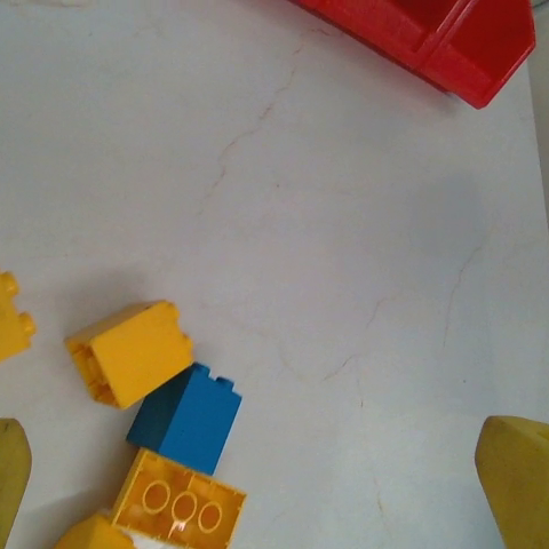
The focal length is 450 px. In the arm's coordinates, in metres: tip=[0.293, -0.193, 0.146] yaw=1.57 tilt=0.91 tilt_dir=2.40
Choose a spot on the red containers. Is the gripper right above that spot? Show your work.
Red containers: pixel (450, 46)
Spot straight below the gripper: (53, 397)
Gap right in the image ≈ 0.282 m
Gap up in the image ≈ 0.264 m
Image right, in the arm's axes = (cos(yaw), sin(yaw)) = (cos(1.57), sin(1.57)) = (0.001, 1.000)
Image up, in the arm's axes = (-sin(yaw), cos(yaw)) = (-1.000, 0.001)
Move = gap right × image right + gap up × image up = 0.282 × (0.001, 1.000) + 0.264 × (-1.000, 0.001) = (-0.264, 0.282) m
Goal = tip + move = (0.293, -0.193) + (-0.264, 0.282) = (0.029, 0.089) m
Length of the move = √((-0.264)² + 0.282²) = 0.386 m
Lined up (within 0.02 m)? 0.386 ≥ 0.02, so no
